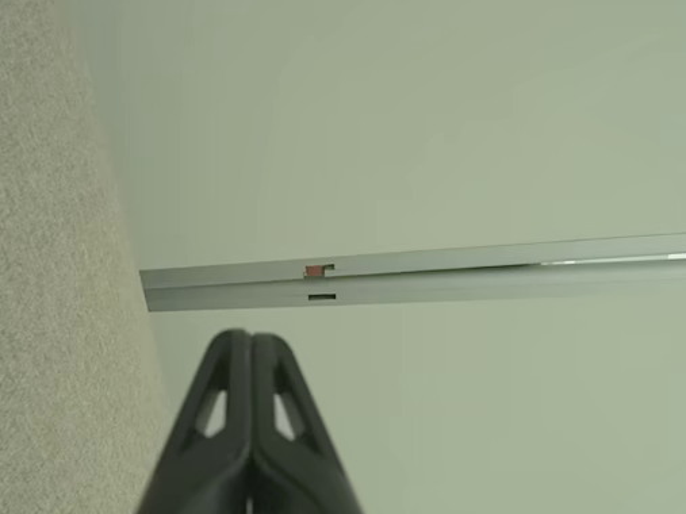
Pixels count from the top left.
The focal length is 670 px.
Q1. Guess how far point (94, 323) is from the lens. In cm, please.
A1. About 31.9 centimetres.

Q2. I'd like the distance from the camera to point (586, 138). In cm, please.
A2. About 69.7 centimetres.

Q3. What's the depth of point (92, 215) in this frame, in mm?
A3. About 334 millimetres.

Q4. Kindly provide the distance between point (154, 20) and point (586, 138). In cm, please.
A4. About 42.4 centimetres.

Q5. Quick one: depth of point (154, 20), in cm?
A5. About 61.5 centimetres.

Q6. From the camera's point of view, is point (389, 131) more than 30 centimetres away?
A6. Yes.

